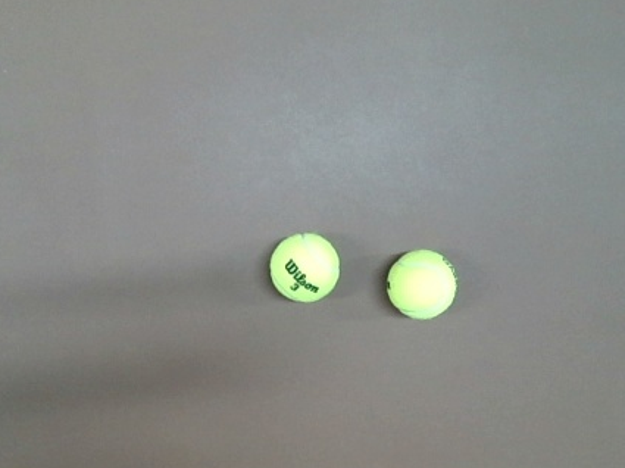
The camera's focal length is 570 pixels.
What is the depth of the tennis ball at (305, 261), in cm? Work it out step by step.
Real size ≈ 6.6 cm
Endpoints: (305, 233), (305, 302)
Apparent size = 302 − 233 = 69 px
Depth = focal length × real size ÷ apparent size = 570 × 6.6 ÷ 69 = 54.5 cm
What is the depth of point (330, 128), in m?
0.568
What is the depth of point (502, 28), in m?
0.550
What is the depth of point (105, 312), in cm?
60.2
